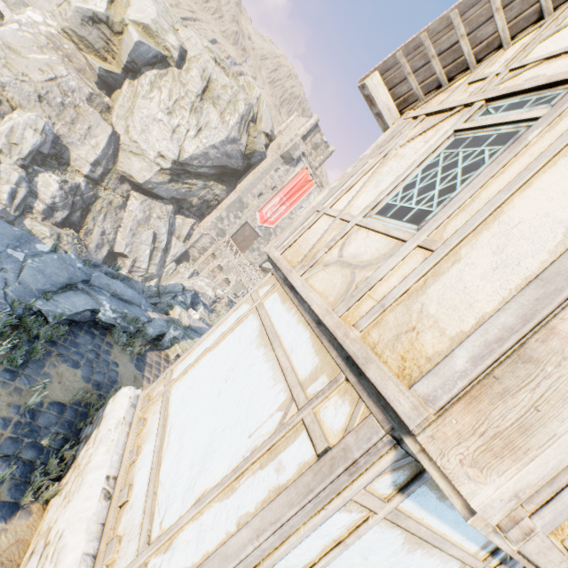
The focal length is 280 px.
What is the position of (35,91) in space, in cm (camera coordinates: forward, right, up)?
(2127, -1864, 1439)

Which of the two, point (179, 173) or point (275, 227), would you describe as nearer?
point (179, 173)

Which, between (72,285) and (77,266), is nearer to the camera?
(72,285)

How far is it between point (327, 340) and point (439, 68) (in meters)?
4.46

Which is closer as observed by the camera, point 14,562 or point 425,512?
point 425,512

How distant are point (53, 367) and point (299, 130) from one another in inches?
1522

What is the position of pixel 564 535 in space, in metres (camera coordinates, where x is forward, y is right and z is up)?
(1.29, 1.27, -1.14)

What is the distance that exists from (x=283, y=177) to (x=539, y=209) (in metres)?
34.2

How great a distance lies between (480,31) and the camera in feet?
12.5

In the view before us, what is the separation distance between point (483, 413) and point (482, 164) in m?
2.13

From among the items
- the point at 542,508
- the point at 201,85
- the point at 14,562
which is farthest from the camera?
the point at 201,85

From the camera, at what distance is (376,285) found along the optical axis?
2.31 m

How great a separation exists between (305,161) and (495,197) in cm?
3478

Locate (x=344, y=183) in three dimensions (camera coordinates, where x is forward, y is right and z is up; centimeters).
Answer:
(419, 90, 149)

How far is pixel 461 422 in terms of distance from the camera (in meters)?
1.31

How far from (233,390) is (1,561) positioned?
285cm

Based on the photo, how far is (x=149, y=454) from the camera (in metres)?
3.25

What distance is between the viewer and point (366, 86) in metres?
4.46

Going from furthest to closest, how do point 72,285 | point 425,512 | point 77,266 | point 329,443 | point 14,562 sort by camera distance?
point 77,266 → point 72,285 → point 14,562 → point 425,512 → point 329,443

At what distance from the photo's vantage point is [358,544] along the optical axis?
2066 mm

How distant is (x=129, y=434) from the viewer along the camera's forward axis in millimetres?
3814

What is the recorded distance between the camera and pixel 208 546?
1.98 m

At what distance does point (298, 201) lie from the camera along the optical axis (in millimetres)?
36188
